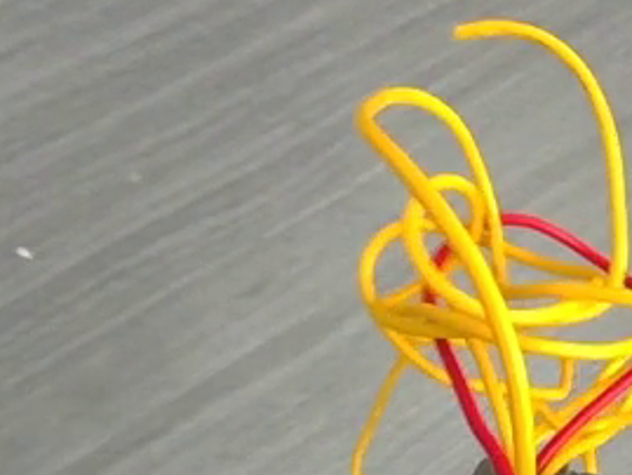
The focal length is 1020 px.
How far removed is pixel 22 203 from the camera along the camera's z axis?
1.004 ft

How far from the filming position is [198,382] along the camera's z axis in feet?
1.010

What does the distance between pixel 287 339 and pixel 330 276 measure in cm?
2.4

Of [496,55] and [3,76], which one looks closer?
[3,76]

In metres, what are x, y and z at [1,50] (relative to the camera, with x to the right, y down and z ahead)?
(-0.083, -0.050, 0.313)

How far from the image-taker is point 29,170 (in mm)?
308

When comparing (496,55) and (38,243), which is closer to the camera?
(38,243)

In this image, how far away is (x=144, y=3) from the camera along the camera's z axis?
0.326 m

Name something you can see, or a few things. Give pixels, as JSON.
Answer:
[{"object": "yellow cable", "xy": [503, 299]}]

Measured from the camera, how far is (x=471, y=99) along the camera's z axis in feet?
1.148

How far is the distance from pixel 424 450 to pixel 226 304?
0.249ft

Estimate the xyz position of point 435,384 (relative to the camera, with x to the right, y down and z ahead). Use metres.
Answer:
(0.039, 0.047, 0.327)

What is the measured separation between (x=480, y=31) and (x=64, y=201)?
0.467ft

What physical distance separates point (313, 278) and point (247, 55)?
7.1 cm

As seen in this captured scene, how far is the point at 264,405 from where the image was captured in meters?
0.311

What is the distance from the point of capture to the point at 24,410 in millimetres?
295

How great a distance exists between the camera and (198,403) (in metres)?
0.307
